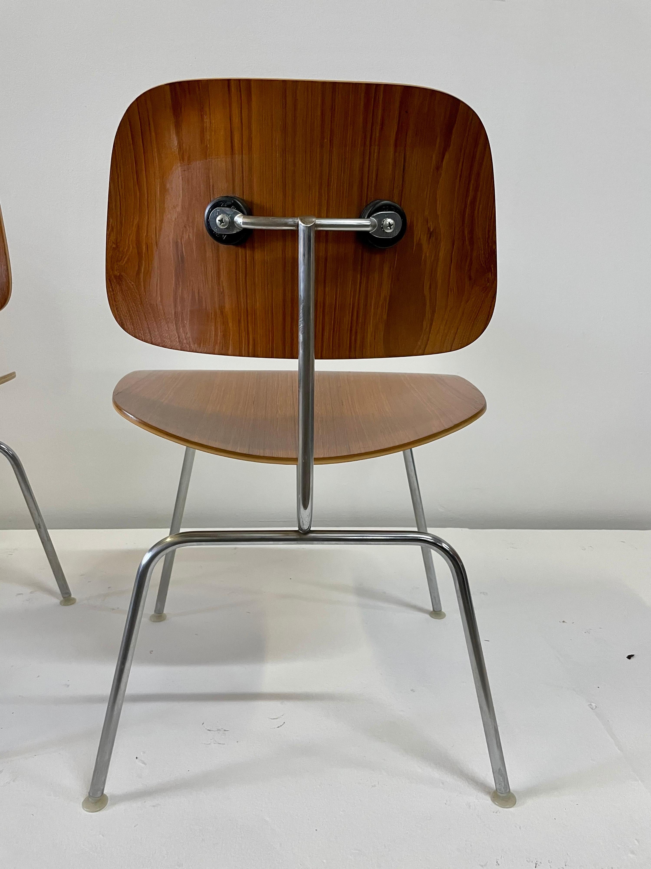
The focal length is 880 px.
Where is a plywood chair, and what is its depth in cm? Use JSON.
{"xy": [344, 304], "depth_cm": 99.1}
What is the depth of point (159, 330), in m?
1.010
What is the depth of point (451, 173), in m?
0.953
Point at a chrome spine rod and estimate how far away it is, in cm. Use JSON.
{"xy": [306, 339], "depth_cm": 96.2}
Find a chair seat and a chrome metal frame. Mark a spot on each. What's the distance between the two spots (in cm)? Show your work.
Chair seat: at (274, 410), depth ≈ 121.2 cm
Chrome metal frame: at (304, 523), depth ≈ 108.5 cm
Difference across the image ≈ 14.9 cm
Depth difference = 121.2 − 108.5 = 12.7 cm
Distance = √(difference across the image² + depth difference²) = √(14.9² + 12.7²) = 19.6 cm
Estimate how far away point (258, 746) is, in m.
1.218
